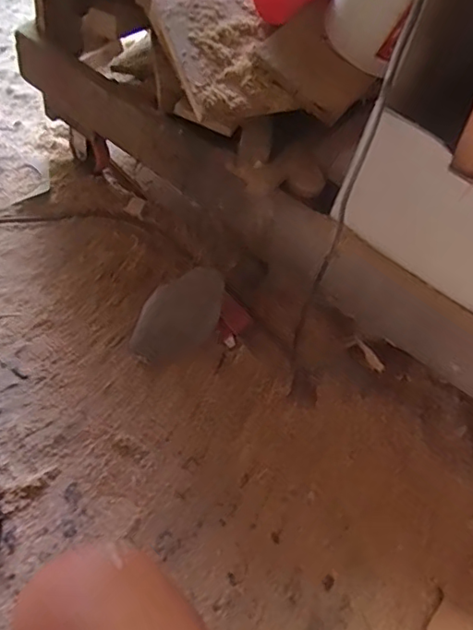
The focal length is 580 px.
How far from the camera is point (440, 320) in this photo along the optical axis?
781 mm

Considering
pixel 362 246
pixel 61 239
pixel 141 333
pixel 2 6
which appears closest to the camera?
pixel 362 246

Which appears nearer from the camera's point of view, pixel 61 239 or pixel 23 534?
pixel 23 534

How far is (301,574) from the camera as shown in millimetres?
798

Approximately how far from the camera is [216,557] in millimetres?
785

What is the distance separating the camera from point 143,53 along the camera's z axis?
1.068 meters

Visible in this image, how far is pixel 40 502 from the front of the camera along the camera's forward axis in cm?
78.6

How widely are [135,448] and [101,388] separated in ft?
0.372

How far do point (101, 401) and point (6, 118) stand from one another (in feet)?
2.550

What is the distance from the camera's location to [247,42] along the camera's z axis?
0.816 metres

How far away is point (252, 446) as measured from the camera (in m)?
0.880

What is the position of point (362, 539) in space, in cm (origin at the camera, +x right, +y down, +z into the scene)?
(17.0, 31.1, 83.4)

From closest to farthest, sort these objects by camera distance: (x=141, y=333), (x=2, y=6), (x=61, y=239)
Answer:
(x=141, y=333) < (x=61, y=239) < (x=2, y=6)

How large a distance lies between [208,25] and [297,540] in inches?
29.05

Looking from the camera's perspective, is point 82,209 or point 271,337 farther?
point 82,209

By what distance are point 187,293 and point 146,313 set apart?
3.04 inches

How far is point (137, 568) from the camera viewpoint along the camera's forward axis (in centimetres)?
40.3

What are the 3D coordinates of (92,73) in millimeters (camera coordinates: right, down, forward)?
(-296, -496, 1135)

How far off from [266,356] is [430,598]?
39.7 centimetres

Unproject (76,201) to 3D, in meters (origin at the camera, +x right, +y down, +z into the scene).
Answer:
(-0.319, -0.225, 1.100)

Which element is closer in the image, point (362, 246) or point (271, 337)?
point (362, 246)

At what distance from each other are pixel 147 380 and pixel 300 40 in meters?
0.550

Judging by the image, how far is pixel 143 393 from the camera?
90.7 centimetres
